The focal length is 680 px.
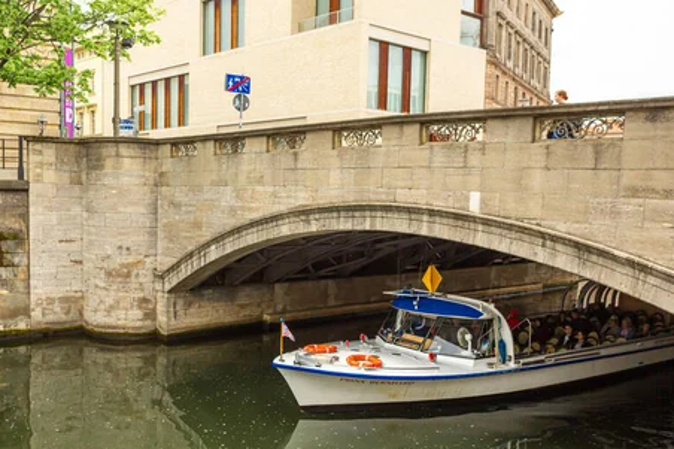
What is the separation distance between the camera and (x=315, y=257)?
1993 cm

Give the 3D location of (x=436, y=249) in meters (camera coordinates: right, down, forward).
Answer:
(3.25, 0.84, 22.58)

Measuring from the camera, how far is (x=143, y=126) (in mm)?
30943

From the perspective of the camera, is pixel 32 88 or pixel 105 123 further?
pixel 105 123

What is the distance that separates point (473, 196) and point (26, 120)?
1767cm

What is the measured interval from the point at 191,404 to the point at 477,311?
6.23 metres

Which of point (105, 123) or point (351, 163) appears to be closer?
point (351, 163)

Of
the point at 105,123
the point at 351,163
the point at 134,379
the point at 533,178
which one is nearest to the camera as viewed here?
the point at 533,178

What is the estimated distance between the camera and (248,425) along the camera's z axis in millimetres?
12887

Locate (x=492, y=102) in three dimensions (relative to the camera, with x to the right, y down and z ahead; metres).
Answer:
(7.92, -6.22, 35.31)

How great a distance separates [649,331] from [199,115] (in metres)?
17.8

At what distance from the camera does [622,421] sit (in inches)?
550

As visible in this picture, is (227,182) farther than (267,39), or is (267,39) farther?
(267,39)

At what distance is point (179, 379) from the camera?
15475 mm

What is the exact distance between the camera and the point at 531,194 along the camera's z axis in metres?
10.2

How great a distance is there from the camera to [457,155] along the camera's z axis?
11148mm

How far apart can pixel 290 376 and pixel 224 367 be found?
12.9 ft

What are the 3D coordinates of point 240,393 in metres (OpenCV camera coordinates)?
(-2.11, 3.70, 14.81)

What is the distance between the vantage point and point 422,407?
45.3ft

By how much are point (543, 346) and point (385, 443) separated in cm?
559

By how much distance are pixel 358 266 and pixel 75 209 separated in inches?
353

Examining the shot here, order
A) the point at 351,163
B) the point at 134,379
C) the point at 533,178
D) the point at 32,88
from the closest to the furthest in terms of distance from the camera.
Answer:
the point at 533,178 < the point at 351,163 < the point at 134,379 < the point at 32,88

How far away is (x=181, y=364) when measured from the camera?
16.6 metres
